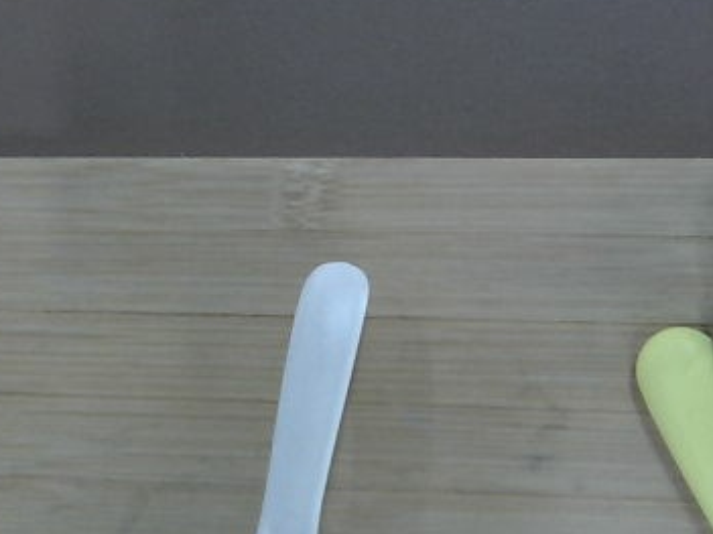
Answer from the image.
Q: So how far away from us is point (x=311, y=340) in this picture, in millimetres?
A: approximately 234 mm
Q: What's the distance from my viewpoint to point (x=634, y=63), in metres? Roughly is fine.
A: approximately 0.25 m
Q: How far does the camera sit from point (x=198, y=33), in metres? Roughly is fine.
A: approximately 0.26 m
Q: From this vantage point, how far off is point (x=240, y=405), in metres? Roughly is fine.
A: approximately 0.25 m
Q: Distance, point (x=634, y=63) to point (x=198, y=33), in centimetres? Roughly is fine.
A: approximately 12 cm
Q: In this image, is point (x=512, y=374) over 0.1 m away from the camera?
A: yes
